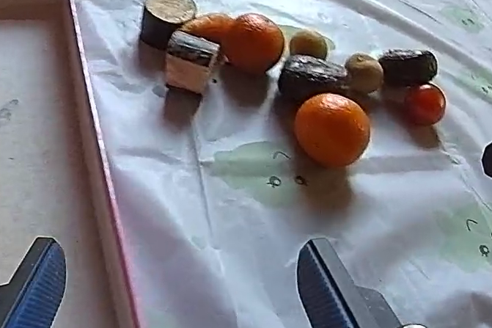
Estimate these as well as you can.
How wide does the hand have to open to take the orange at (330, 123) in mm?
40 millimetres.
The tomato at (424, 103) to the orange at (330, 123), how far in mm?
95 millimetres.
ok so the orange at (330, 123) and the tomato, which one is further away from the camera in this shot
The tomato.
